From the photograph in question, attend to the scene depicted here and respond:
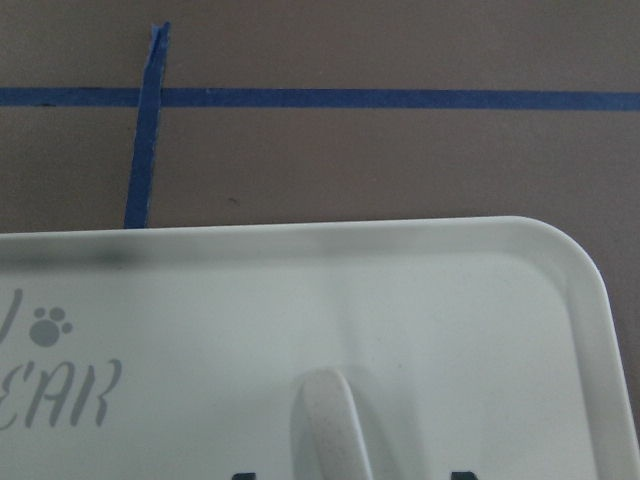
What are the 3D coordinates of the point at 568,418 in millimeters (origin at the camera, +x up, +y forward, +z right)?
(-66, 173, 93)

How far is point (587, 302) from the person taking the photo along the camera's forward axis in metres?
0.183

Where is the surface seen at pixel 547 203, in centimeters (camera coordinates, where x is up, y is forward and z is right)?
(1.7, 20.0, 9.8)

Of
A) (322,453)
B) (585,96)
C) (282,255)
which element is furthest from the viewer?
(585,96)

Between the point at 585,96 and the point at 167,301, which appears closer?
the point at 167,301

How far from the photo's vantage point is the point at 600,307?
18.1 cm

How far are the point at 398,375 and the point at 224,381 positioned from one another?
0.066 metres

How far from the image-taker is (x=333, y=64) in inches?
8.62

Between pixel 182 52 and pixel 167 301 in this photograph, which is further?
pixel 182 52

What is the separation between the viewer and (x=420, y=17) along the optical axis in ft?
0.745

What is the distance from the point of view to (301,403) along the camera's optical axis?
17.4 cm

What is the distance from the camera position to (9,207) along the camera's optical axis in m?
0.197

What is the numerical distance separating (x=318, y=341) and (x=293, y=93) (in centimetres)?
11.3

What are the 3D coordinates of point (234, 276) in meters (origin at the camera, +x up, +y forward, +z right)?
(-0.014, 0.188, -0.035)

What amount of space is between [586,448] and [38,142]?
25.6cm

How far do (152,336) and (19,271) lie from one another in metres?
0.061

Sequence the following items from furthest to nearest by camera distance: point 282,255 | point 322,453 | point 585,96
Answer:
point 585,96, point 282,255, point 322,453

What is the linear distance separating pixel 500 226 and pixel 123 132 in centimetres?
16.7

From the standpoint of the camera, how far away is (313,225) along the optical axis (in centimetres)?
18.6

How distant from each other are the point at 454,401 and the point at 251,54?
0.176 meters

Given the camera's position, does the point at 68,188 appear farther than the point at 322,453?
Yes

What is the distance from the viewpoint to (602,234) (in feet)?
0.643

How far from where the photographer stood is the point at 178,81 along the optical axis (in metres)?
0.215
